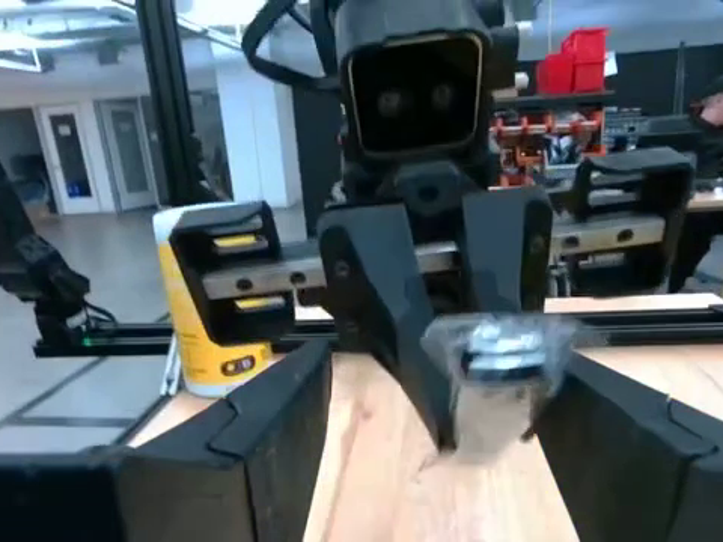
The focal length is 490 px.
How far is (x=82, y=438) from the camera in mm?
2017

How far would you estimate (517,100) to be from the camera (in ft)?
6.647

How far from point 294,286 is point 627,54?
5.226m

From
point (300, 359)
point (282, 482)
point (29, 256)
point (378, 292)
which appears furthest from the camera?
point (29, 256)

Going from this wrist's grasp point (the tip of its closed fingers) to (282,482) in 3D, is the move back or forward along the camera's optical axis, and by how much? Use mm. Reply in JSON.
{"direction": "back", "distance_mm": 38}

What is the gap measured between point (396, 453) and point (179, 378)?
0.300 metres

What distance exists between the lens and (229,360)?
0.558 m

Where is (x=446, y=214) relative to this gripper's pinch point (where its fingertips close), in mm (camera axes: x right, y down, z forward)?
(17, -40, 69)

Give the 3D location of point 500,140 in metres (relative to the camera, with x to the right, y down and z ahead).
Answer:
(0.620, -0.578, 2.140)

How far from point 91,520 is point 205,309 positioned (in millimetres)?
153

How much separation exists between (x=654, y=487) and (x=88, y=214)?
6335mm

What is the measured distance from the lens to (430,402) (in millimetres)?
127

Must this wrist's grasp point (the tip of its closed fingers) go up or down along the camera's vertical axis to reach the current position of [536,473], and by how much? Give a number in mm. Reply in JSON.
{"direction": "down", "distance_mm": 150}

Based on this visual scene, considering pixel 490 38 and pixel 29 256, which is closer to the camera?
pixel 490 38

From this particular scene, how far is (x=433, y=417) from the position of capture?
126 millimetres

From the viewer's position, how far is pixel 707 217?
7.114ft

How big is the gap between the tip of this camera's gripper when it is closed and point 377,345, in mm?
52

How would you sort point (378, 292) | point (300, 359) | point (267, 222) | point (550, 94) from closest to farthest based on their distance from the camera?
point (300, 359) < point (378, 292) < point (267, 222) < point (550, 94)

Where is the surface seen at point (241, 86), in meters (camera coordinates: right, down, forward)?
(-1.265, -1.954, 5.202)

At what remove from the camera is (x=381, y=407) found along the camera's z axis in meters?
0.518

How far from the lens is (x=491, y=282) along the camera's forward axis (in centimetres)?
14.6

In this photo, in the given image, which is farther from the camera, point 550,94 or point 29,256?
point 550,94

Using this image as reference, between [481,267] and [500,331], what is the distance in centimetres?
6.5

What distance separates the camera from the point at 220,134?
5.343 meters

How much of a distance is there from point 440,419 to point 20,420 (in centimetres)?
265.4

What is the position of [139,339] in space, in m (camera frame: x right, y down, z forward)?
(-0.322, 0.100, 0.715)

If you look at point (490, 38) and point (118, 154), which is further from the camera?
point (118, 154)
